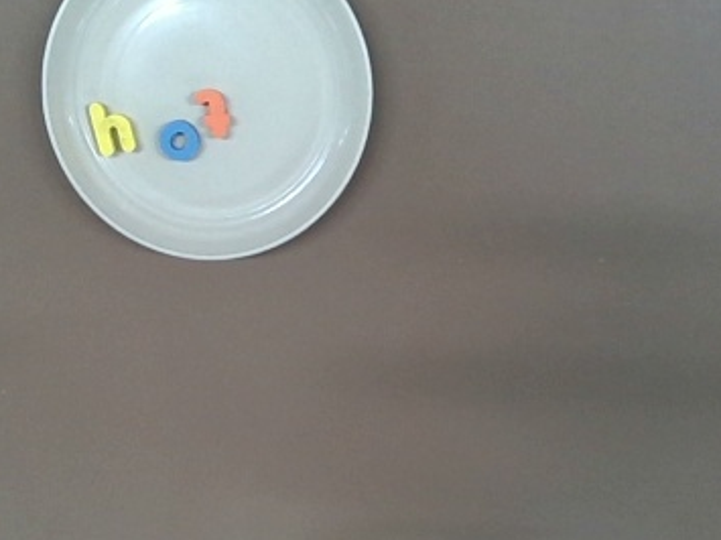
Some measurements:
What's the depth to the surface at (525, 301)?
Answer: Roughly 55.5 centimeters from the viewpoint.
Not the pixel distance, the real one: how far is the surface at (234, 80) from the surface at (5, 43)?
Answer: Estimated: 14.6 centimeters.
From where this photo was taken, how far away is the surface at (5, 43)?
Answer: The camera is 47.6 centimeters from the surface at (5, 43).
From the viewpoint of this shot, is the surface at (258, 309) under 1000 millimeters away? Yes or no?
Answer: yes
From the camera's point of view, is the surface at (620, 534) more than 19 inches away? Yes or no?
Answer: yes
